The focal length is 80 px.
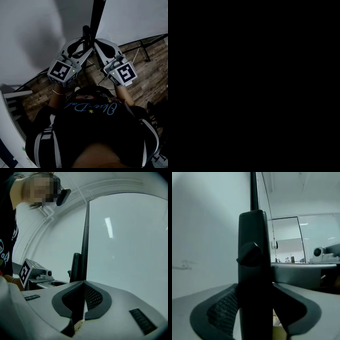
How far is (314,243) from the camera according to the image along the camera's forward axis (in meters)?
1.999

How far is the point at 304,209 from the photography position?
1931 millimetres

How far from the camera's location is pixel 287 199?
195.3 centimetres

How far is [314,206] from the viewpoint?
1.875m

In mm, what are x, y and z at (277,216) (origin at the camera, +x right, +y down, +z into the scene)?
(584, -1048, 2015)

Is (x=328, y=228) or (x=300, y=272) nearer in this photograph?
(x=300, y=272)

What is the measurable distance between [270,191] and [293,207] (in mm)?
795

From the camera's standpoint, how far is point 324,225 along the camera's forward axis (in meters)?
1.887

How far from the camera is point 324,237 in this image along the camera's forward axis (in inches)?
75.82

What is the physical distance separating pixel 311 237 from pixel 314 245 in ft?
0.783

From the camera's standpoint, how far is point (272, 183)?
5.362 ft

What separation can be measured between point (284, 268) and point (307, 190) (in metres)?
3.007

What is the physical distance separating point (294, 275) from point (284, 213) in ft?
7.712

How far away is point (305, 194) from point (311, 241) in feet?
4.625

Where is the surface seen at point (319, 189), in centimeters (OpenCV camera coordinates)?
(202.7, -201.2, 173.0)

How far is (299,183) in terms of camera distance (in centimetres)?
167.1

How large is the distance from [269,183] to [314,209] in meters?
1.468

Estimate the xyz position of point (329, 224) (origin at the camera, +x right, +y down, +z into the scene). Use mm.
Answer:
(2161, -835, 1856)

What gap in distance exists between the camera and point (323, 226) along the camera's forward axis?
189.6 centimetres
